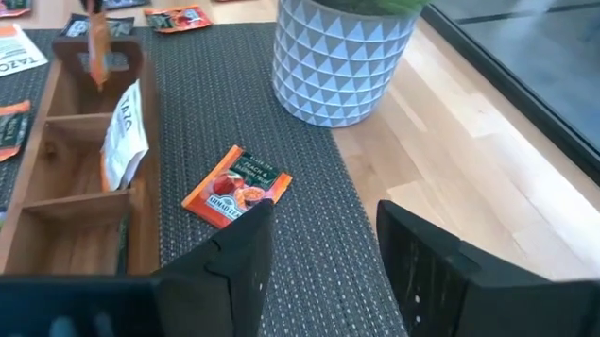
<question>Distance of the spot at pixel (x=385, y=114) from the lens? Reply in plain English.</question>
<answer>The depth of the spot at pixel (x=385, y=114) is 14.5 in.</answer>
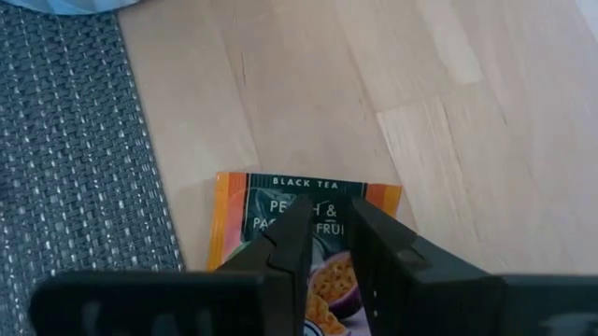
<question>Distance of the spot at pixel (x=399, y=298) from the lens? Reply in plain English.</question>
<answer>The depth of the spot at pixel (x=399, y=298) is 2.5 in.</answer>
